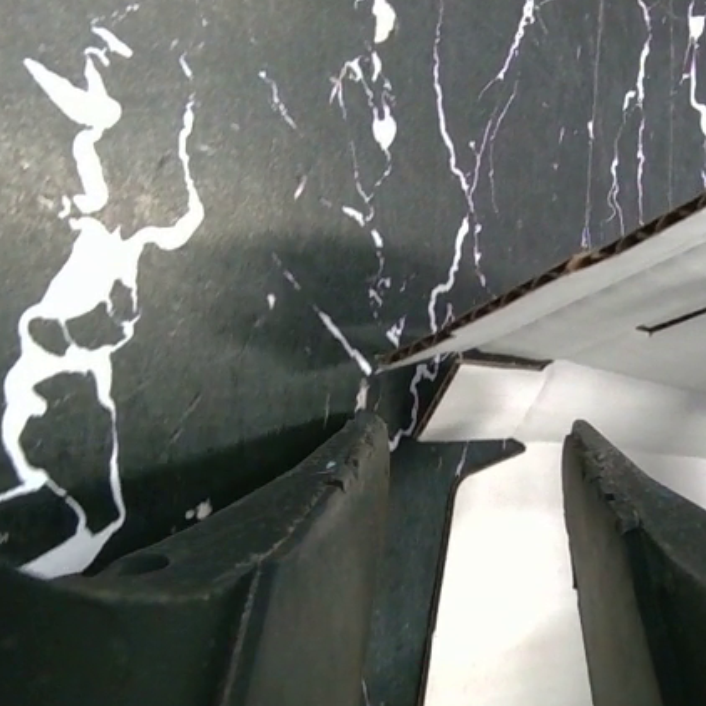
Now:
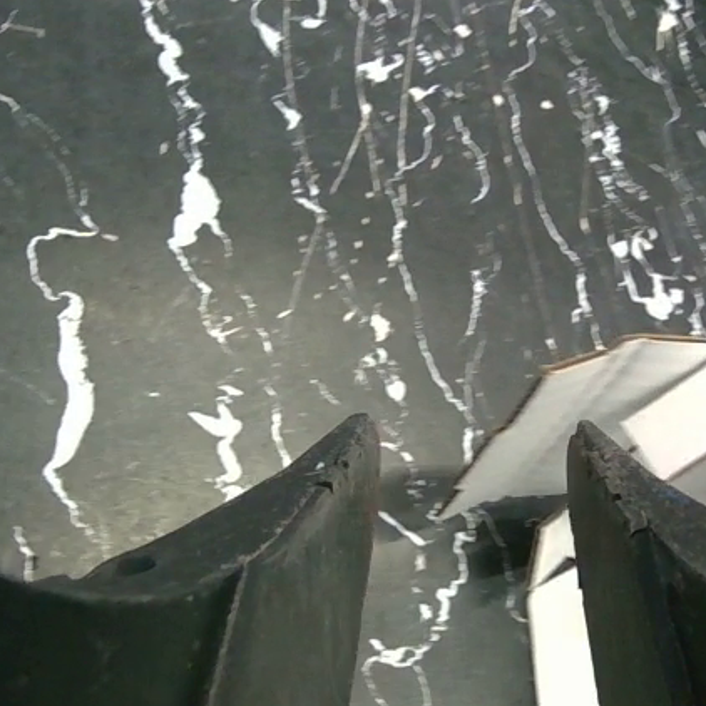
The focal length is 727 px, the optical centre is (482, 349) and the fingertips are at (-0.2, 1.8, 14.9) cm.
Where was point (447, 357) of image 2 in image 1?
[463, 103]
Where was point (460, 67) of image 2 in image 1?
out of view
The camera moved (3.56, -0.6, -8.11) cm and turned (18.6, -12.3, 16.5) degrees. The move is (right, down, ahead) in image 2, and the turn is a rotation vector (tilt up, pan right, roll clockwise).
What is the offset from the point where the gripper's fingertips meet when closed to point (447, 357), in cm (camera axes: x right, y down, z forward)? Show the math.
In image 1: (463, 103)
Lens distortion: small
With the camera's turn undone = (463, 103) rotated by (-18.6, 12.3, -16.5) degrees = (583, 337)
Parallax in x = 583 - 447 = 136 px
Pixels from centre = 583 - 482 = 101 px
Depth = (focal length · move right - pixels from centre · move ahead) / parallax = (727 · 3.56 - 101 · (-8.11)) / 136 = (2588.12 - (-819.11)) / 136 = 3407.23 / 136 = 25.1 cm
Right of the camera = (x - centre x) · depth / focal length = (447 - 482) · 25.1 / 727 = -1.2 cm
Down from the camera = (y - centre y) · depth / focal length = (357 - 349) · 25.1 / 727 = 0.3 cm
Offset = (right, down, depth) - fingertips = (-1.2, 0.3, 25.1) - (-0.2, 1.8, 14.9) = (-1.0, -1.5, 10.2) cm
Between the fingers? no
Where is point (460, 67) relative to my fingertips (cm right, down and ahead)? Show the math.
In image 1: out of view, so can't triangulate
Estimated depth ≈ 30.7 cm
Right of the camera = (x - centre x) · depth / focal length = (460 - 482) · 30.7 / 727 = -0.9 cm
Down from the camera = (y - centre y) · depth / focal length = (67 - 349) · 30.7 / 727 = -11.9 cm
Offset = (right, down, depth) - fingertips = (-0.9, -11.9, 30.7) - (-0.2, 1.8, 14.9) = (-0.7, -13.7, 15.8) cm
Between the fingers? no
